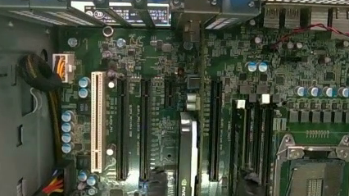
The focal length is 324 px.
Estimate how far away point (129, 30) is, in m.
0.280
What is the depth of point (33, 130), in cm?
24.5
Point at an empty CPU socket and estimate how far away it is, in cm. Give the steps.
Location: (315, 181)
Opposite edges: (284, 185), (341, 190)
Size in the image = √((341 − 284)² + (190 − 185)²) = 57 px
Actual size ≈ 5.5 cm
Depth = focal length × actual size / size in the image = 324 × 5.5 / 57 = 31.3 cm
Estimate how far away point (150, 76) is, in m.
0.284
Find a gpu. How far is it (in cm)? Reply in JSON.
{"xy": [186, 167], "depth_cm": 22.1}
